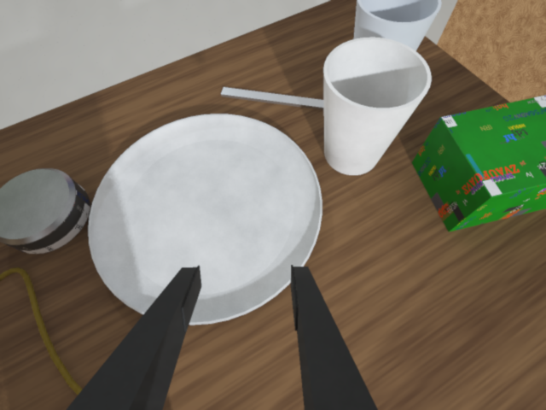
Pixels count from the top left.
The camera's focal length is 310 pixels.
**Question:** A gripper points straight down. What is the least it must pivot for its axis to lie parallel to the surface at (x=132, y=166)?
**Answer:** approx. 72 degrees

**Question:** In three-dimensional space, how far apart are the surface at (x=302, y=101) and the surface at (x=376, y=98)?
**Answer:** approx. 101 millimeters

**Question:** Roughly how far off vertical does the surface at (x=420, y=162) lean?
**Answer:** approx. 0 degrees

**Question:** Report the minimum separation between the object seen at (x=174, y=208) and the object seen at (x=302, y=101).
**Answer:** approx. 45 millimeters

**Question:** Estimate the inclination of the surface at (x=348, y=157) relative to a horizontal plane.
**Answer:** approx. 83 degrees

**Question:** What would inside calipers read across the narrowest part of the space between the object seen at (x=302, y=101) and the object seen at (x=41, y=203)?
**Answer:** approx. 199 millimeters

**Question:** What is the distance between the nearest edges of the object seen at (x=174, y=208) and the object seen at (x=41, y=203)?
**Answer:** approx. 9 millimeters

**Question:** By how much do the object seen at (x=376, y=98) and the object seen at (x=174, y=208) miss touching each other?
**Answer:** approx. 23 millimeters

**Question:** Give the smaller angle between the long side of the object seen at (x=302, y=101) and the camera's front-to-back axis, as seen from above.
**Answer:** approx. 75 degrees

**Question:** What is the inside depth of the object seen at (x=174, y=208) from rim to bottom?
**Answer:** approx. 14 millimeters

